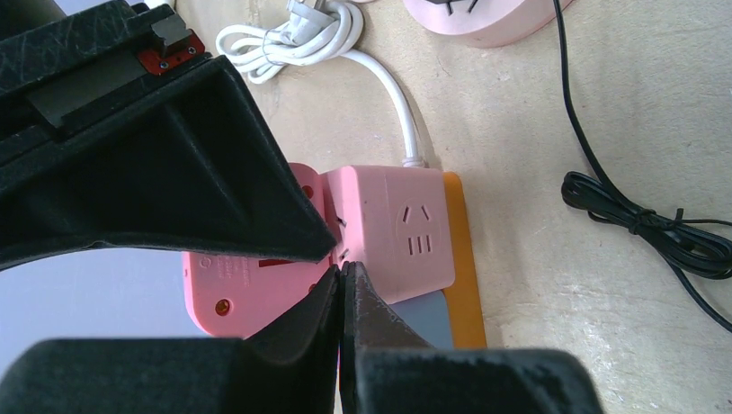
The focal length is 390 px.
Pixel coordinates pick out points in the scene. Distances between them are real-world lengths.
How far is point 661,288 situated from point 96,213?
7.92 inches

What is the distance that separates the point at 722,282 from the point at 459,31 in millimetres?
147

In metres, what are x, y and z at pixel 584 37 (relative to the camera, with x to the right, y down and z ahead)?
(0.095, -0.074, 0.166)

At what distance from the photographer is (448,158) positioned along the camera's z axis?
0.227 metres

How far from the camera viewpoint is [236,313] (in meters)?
0.141

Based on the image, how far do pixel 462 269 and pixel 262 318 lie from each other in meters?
0.113

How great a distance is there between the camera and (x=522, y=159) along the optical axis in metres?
0.193

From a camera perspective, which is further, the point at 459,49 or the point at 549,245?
the point at 459,49

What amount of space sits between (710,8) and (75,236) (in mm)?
218

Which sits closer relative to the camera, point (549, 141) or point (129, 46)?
point (129, 46)

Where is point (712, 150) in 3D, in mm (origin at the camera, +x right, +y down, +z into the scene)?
(126, -20, 138)

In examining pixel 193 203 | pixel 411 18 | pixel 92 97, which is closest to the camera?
pixel 92 97

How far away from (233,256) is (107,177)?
49 mm

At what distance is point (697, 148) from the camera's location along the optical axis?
14.1 cm

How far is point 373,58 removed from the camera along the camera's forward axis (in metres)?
0.266

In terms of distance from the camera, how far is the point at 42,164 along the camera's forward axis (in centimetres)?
9.6

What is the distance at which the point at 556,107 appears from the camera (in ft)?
0.583

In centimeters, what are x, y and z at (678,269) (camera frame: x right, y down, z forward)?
(11.7, 2.3, 14.3)

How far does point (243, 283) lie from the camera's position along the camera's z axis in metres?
0.143

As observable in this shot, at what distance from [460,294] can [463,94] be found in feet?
0.362

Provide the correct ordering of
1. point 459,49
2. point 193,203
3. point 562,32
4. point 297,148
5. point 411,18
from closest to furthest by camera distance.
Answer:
point 193,203, point 562,32, point 459,49, point 411,18, point 297,148

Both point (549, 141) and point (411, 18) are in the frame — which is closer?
point (549, 141)

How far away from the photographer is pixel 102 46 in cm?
10.0
